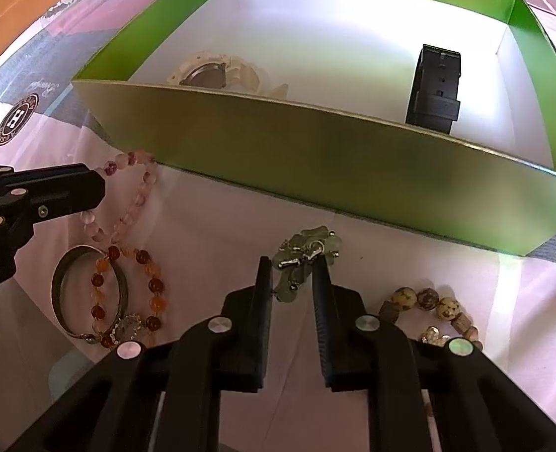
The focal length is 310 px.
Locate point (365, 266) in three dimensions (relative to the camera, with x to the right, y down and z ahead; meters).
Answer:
(0.043, 0.020, 0.146)

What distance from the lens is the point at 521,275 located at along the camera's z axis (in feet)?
0.42

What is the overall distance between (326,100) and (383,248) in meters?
0.11

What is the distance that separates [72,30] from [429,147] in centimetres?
52.8

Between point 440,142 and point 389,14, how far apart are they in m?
0.20

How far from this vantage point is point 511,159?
0.263 feet

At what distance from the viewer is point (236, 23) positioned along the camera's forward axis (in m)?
0.25

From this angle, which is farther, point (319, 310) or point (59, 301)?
point (59, 301)

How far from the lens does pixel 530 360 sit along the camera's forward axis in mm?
108

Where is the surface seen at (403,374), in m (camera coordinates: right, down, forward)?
(0.028, 0.036, 0.061)

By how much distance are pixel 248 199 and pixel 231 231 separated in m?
0.02

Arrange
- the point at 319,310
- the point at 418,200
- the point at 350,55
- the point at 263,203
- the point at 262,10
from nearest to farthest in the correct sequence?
the point at 319,310, the point at 418,200, the point at 263,203, the point at 350,55, the point at 262,10

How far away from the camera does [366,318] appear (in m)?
0.08

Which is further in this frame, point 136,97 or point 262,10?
point 262,10

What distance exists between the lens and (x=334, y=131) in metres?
0.10

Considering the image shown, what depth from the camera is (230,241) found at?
0.16 m

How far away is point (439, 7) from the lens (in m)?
0.18

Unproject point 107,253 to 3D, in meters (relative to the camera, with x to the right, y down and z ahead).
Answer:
(-0.103, 0.019, 0.165)

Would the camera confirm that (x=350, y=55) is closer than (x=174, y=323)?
No

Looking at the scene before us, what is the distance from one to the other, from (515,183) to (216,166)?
14.3 centimetres

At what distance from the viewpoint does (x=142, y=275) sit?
158 millimetres

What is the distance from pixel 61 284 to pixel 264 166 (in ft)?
0.50

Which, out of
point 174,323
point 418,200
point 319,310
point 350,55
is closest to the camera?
point 319,310
